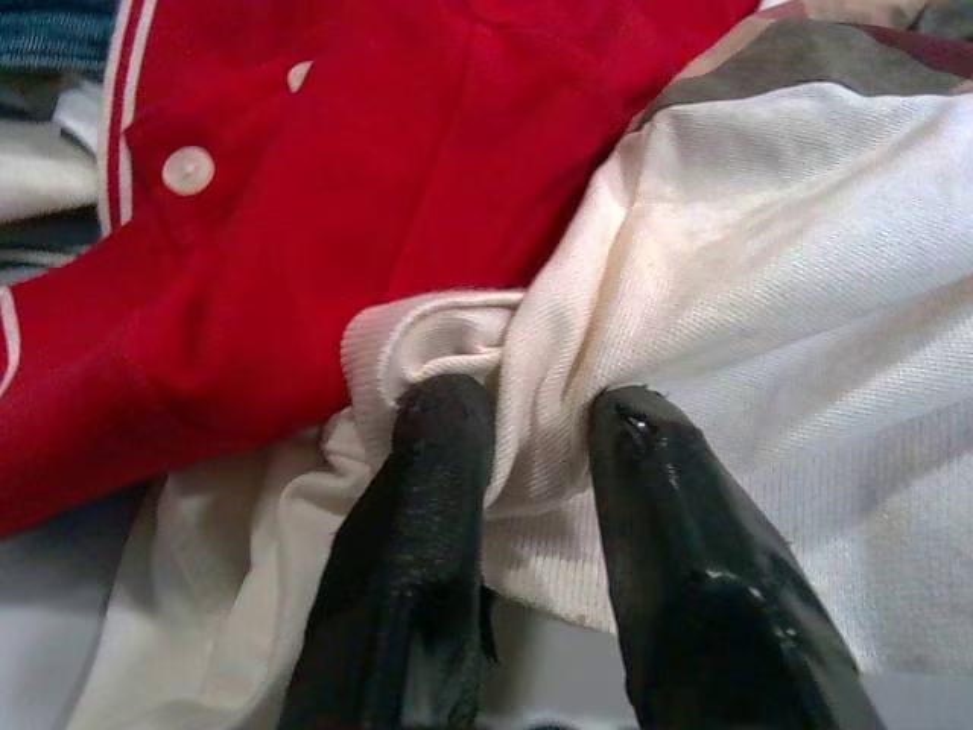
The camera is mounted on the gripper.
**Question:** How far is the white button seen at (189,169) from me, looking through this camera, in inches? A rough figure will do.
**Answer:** About 5 in

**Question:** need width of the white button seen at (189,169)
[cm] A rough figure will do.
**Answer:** About 1 cm

